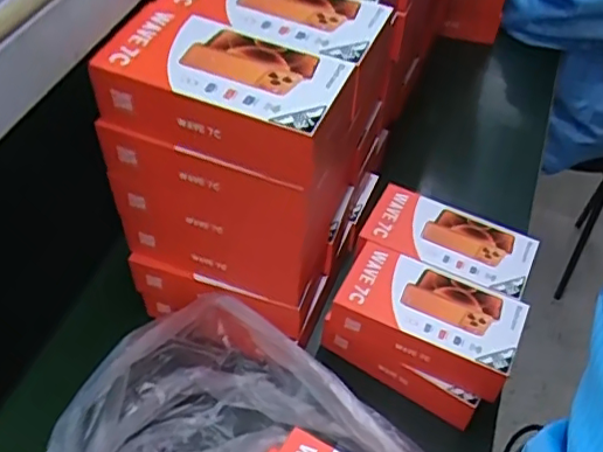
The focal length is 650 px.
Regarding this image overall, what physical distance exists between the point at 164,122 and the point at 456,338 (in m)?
0.335

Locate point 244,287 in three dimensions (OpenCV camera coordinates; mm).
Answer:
(-56, 61, 644)

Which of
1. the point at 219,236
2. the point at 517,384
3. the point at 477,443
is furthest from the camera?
the point at 517,384

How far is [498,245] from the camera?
706 mm

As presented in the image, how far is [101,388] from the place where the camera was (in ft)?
1.760

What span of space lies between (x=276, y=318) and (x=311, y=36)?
0.273 metres

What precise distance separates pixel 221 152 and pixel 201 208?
0.079 meters

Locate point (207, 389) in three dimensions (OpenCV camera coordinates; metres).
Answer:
(-0.095, 0.166, 0.661)

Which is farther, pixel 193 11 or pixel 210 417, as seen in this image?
pixel 210 417

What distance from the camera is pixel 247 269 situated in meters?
0.621

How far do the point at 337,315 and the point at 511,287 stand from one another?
0.184m

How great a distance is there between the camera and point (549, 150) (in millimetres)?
1477

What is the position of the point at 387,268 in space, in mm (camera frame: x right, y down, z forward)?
(91, 44, 682)

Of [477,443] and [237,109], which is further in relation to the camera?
[477,443]

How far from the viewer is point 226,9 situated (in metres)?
0.569

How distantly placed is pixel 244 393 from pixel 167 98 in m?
0.326

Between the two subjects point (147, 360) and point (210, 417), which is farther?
point (210, 417)

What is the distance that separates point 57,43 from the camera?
0.469m

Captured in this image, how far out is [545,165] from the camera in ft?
4.949

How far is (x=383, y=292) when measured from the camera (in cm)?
65.8

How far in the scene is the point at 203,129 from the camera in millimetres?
504

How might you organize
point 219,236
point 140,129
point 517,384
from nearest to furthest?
1. point 140,129
2. point 219,236
3. point 517,384

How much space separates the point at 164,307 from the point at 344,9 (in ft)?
1.219
